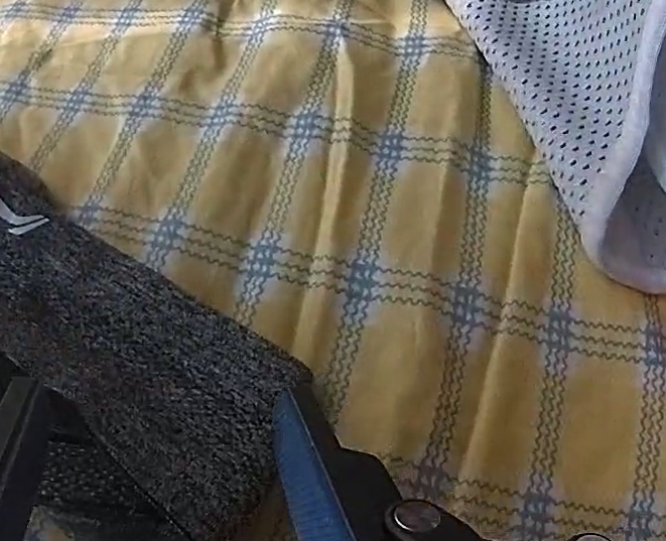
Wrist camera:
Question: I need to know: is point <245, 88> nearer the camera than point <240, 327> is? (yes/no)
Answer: No.

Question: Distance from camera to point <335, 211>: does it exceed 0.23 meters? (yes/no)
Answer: No.

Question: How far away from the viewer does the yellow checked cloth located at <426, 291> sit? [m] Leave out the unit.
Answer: 0.159

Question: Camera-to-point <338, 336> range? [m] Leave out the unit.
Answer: 0.156

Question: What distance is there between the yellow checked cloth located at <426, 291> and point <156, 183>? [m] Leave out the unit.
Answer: 0.086

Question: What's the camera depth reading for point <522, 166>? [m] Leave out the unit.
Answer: 0.180

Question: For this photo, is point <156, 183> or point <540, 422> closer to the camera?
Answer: point <540, 422>

